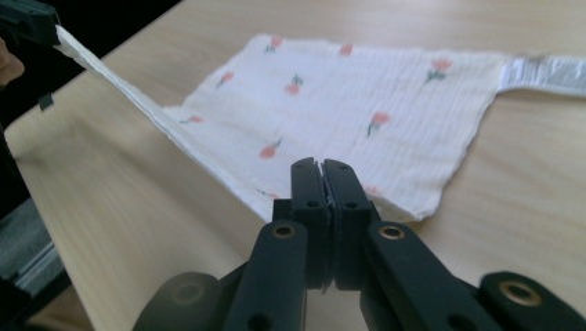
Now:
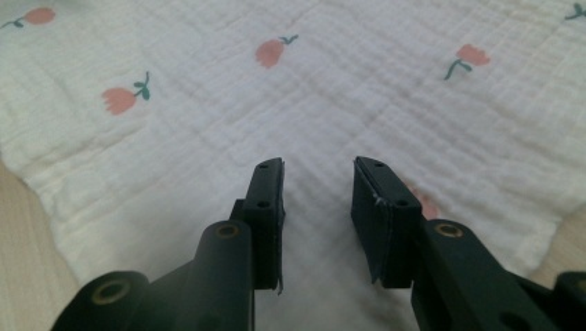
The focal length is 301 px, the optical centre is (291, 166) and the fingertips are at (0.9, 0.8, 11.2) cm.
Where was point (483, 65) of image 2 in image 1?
[387, 121]
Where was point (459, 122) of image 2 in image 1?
[381, 156]
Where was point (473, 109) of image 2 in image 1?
[386, 147]
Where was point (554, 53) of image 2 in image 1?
[424, 103]
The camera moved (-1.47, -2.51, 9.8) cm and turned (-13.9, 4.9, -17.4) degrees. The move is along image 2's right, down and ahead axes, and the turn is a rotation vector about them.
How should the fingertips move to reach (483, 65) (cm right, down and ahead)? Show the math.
Same point in image 1: (387, 121)
Lens distortion: small
With the camera's turn undone = (387, 121) rotated by (13.9, -4.9, 17.4) degrees = (385, 74)
Shift in x = 385 - 483 = -98 px
Pixels from centre = 385 - 291 = 94 px
Depth = (focal length * move right - pixels from centre * move ahead) / shift = (301 * (-1.47) - 94 * 9.8) / (-98) = (-442.47 - 921.2) / (-98) = -1363.67 / (-98) = 13.9 cm
Right of the camera = (x - centre x) * depth / focal length = (483 - 291) * 13.9 / 301 = 8.9 cm
Down from the camera = (y - centre y) * depth / focal length = (65 - 166) * 13.9 / 301 = -4.7 cm
From the fingertips = (right, down, depth) - fingertips = (8.9, -4.7, 13.9) - (0.9, 0.8, 11.2) = (8.0, -5.5, 2.7) cm
Between the fingers? no
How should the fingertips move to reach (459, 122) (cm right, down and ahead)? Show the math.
Same point in image 1: (381, 156)
Lens distortion: small
With the camera's turn undone = (381, 156) rotated by (13.9, -4.9, 17.4) degrees = (366, 107)
Shift in x = 366 - 459 = -93 px
Pixels from centre = 366 - 291 = 75 px
Depth = (focal length * move right - pixels from centre * move ahead) / shift = (301 * (-1.47) - 75 * 9.8) / (-93) = (-442.47 - 735) / (-93) = -1177.47 / (-93) = 12.7 cm
Right of the camera = (x - centre x) * depth / focal length = (459 - 291) * 12.7 / 301 = 7.1 cm
Down from the camera = (y - centre y) * depth / focal length = (122 - 166) * 12.7 / 301 = -1.9 cm
From the fingertips = (right, down, depth) - fingertips = (7.1, -1.9, 12.7) - (0.9, 0.8, 11.2) = (6.2, -2.7, 1.5) cm
Between the fingers? no
